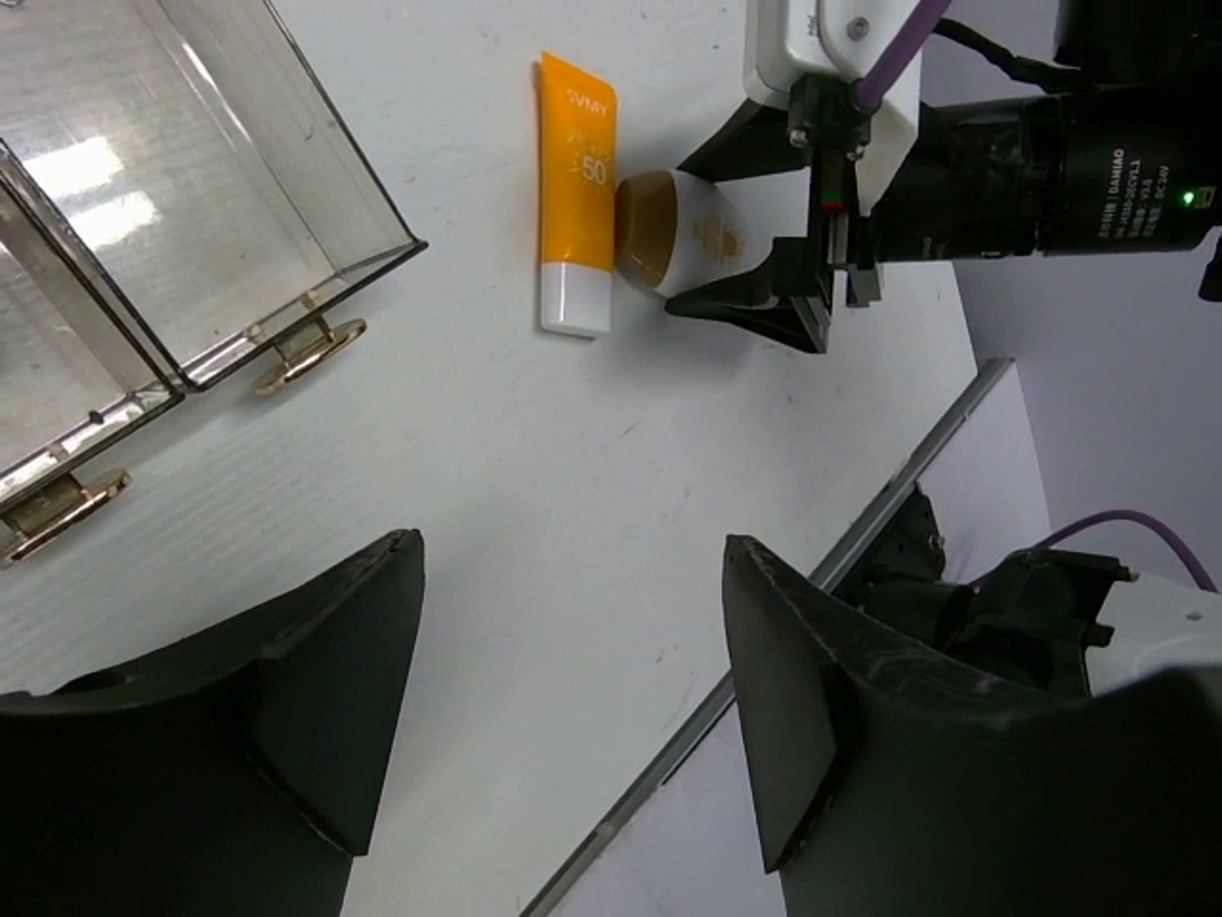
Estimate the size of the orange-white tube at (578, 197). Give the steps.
Physical size: about 11.7 cm
Endpoints: (578, 69), (578, 335)
Apparent size = 335 - 69 = 266 px
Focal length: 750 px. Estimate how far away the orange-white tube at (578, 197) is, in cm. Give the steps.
Distance = focal length * physical size / apparent size = 750 * 11.7 / 266 = 33.0 cm
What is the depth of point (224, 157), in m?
0.246
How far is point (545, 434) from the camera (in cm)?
33.4
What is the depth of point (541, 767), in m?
0.341
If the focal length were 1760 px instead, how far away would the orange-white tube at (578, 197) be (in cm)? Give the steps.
Distance = focal length * physical size / apparent size = 1760 * 11.7 / 266 = 77.4 cm
